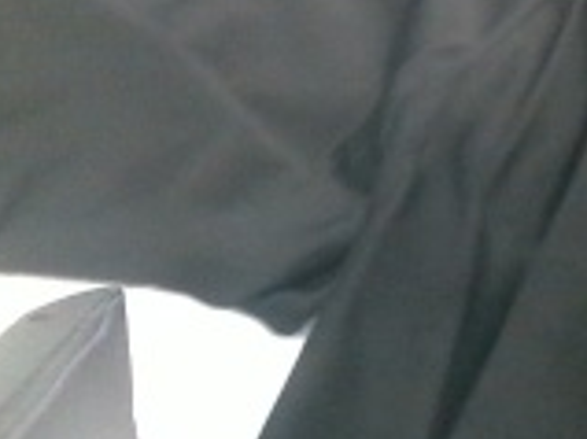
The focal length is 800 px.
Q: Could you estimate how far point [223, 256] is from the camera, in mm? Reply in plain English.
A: Point [223, 256] sits about 182mm away.
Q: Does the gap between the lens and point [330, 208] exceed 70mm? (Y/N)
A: Y
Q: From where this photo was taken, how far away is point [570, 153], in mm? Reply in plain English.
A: Somewhere near 188mm.
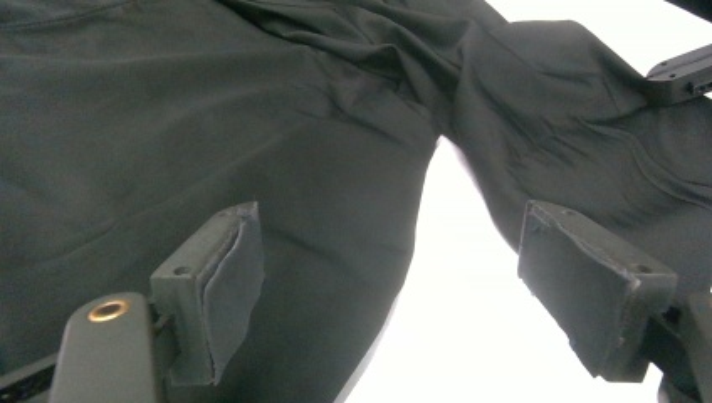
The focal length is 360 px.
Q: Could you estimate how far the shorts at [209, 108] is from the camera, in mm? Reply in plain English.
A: The shorts at [209, 108] sits about 178mm away.
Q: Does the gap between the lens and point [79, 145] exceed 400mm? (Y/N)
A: N
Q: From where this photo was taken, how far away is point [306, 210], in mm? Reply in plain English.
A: Somewhere near 157mm.
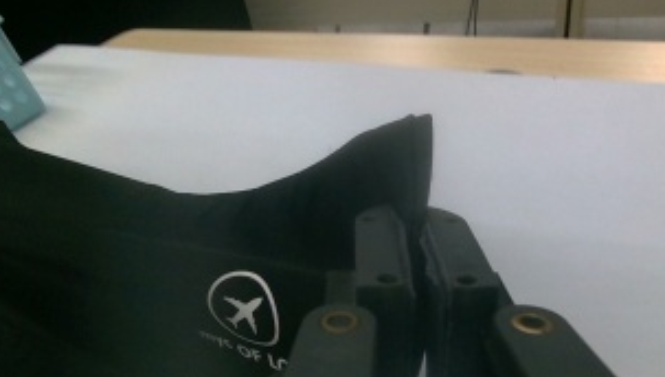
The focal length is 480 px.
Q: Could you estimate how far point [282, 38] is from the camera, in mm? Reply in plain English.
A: Point [282, 38] sits about 513mm away.
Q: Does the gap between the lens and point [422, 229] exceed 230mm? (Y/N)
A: N
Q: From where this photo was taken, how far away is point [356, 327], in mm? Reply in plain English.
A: Somewhere near 69mm.
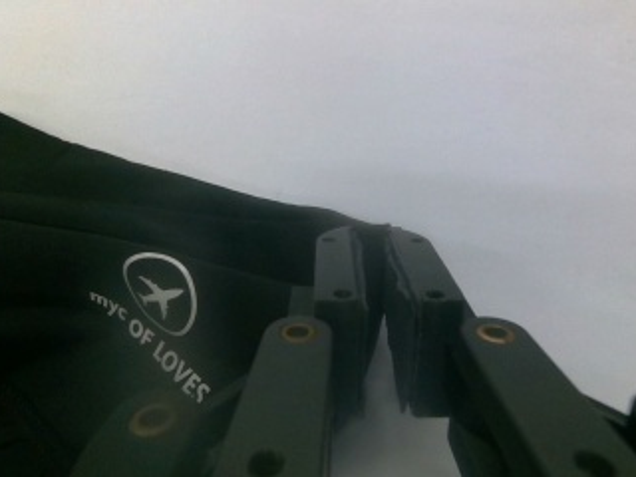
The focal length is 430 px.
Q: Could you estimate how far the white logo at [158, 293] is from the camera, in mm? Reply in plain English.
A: The white logo at [158, 293] sits about 117mm away.
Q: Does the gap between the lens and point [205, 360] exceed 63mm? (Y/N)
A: Y
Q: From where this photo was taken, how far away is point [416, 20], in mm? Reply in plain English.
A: Somewhere near 216mm.
